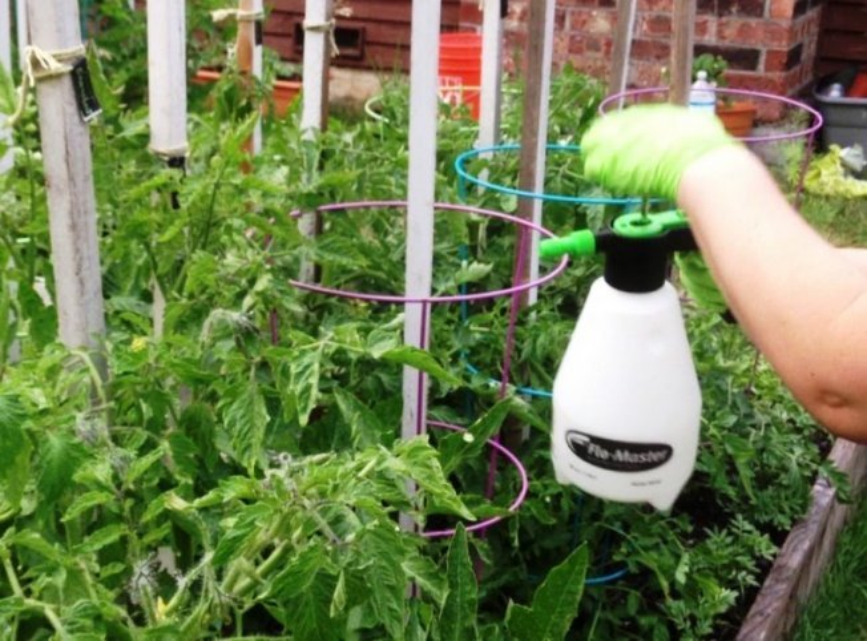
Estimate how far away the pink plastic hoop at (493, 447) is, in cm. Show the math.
Edge pixels: (438, 420), (438, 538)
True size ~ 18.5 cm
Size in pixels = 538 - 420 = 118 px
Focal length ~ 1280 px
Distance from the camera = focal length * true size / size in pixels = 1280 * 18.5 / 118 = 200.7 cm
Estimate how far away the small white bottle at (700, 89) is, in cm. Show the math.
Edge pixels: (702, 69), (702, 110)
True size ~ 13.8 cm
Size in pixels = 110 - 69 = 41 px
Distance from the camera = focal length * true size / size in pixels = 1280 * 13.8 / 41 = 430.8 cm
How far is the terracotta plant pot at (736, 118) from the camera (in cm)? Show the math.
Edge pixels: (716, 112), (757, 112)
True size ~ 17.6 cm
Size in pixels = 757 - 716 = 41 px
Distance from the camera = focal length * true size / size in pixels = 1280 * 17.6 / 41 = 549.5 cm
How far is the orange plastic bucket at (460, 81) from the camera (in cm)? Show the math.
Edge pixels: (476, 32), (474, 119)
True size ~ 37.0 cm
Size in pixels = sqrt((476 - 474)**2 + (119 - 32)**2) = 87 px
Distance from the camera = focal length * true size / size in pixels = 1280 * 37.0 / 87 = 544.4 cm
